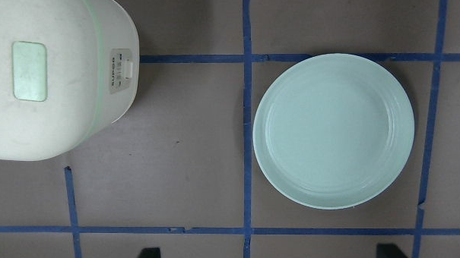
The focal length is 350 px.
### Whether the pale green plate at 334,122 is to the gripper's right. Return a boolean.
True

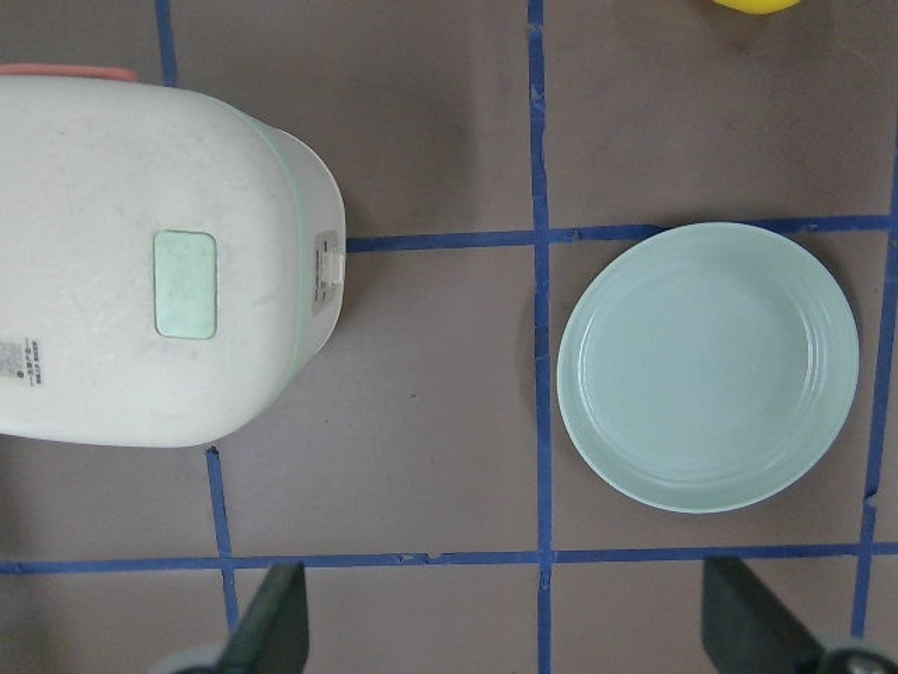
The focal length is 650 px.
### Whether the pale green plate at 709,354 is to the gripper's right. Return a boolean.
True

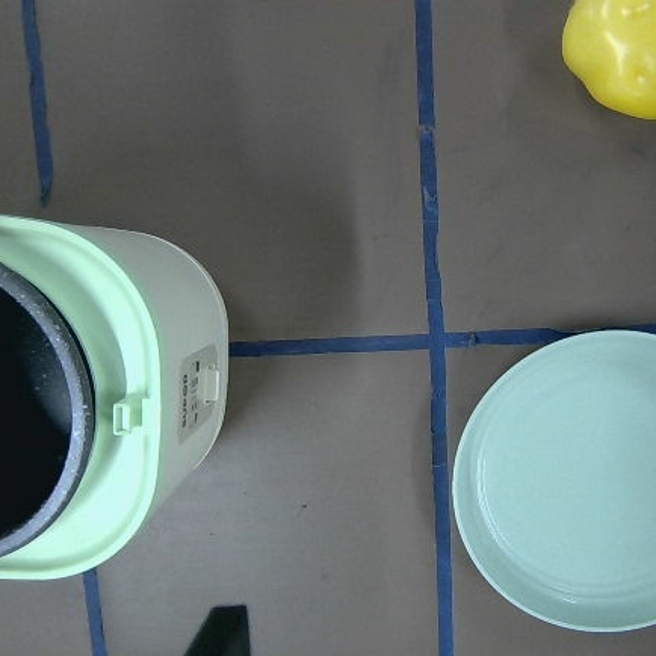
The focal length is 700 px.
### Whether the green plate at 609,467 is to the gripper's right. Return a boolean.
True

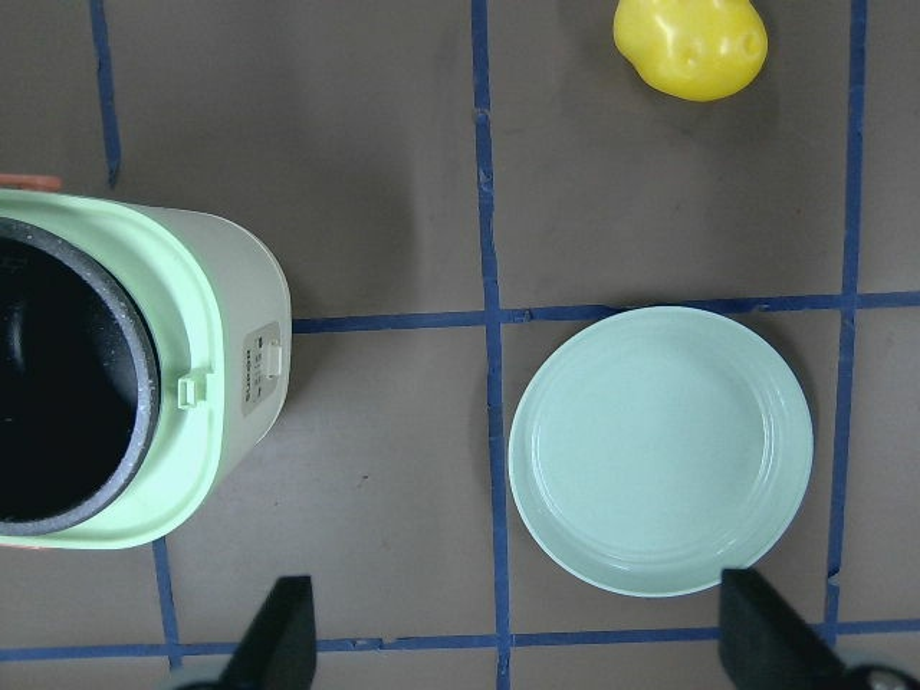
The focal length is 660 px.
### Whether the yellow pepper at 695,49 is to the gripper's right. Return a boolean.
True

